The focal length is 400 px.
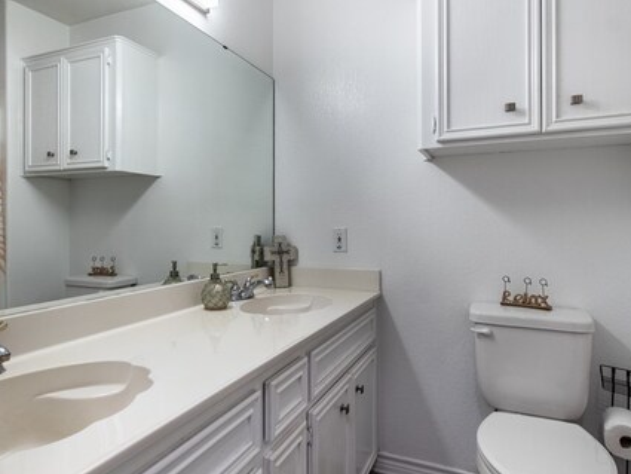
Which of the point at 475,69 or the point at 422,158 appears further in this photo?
the point at 422,158

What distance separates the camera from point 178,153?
1.50 metres

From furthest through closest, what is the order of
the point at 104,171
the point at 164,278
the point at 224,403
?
the point at 164,278
the point at 104,171
the point at 224,403

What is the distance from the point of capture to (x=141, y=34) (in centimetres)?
129

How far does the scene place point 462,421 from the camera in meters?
1.85

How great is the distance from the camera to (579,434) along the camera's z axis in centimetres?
137

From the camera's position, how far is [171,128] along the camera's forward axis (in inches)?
57.3

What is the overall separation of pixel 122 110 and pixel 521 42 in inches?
55.3

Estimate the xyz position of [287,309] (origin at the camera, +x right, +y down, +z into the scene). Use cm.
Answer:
(-13, 32, 180)

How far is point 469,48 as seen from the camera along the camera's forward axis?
4.94ft

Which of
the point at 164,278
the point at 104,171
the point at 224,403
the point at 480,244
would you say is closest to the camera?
the point at 224,403

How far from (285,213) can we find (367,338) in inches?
30.5

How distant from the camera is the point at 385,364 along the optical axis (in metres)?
1.97

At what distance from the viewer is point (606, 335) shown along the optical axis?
1.63 metres

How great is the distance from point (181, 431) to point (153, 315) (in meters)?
0.70

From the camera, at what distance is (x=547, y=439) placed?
134 cm

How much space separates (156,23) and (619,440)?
2.08 m

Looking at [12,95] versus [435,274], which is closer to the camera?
[12,95]

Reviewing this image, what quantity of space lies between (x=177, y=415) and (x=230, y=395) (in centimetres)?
20

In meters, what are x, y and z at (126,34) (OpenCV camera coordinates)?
(-0.61, -0.65, 1.23)

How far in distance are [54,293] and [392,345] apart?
4.73 feet

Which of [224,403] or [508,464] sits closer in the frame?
[224,403]

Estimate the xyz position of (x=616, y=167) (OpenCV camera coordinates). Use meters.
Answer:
(1.15, -0.27, 1.58)
